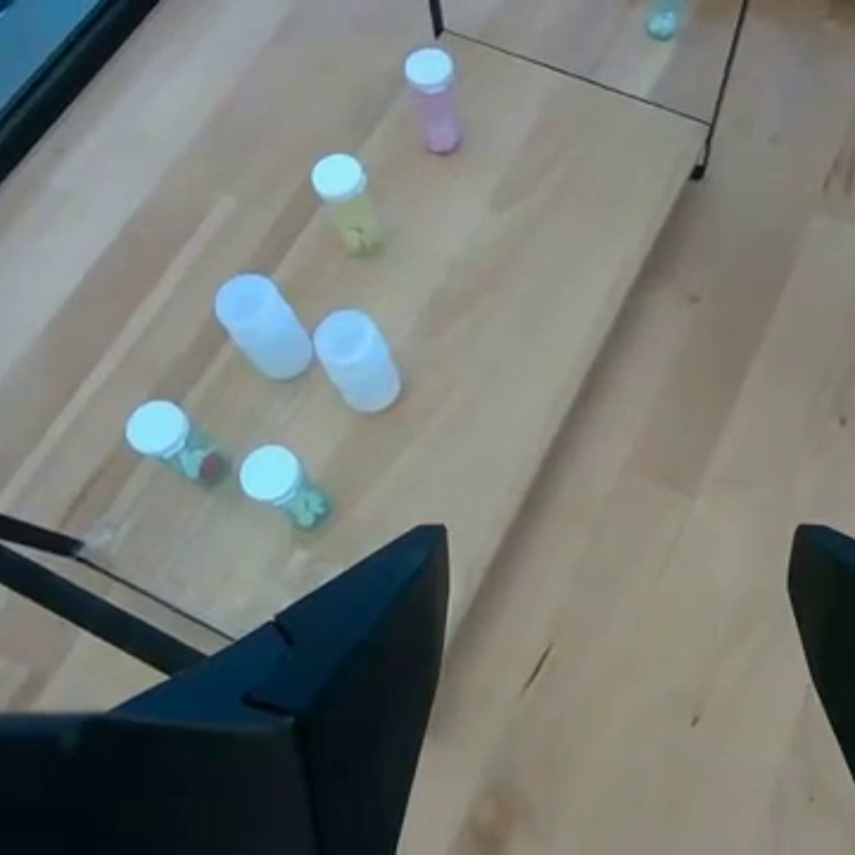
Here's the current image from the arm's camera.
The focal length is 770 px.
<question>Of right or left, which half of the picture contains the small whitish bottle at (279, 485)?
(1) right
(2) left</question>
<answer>2</answer>
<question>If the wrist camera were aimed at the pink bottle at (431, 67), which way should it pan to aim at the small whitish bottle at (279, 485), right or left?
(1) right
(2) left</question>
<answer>2</answer>
